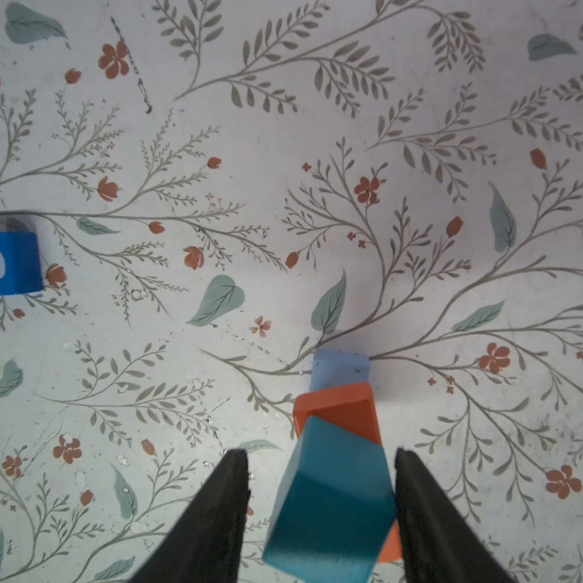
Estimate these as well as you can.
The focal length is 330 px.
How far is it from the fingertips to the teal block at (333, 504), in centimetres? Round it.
1

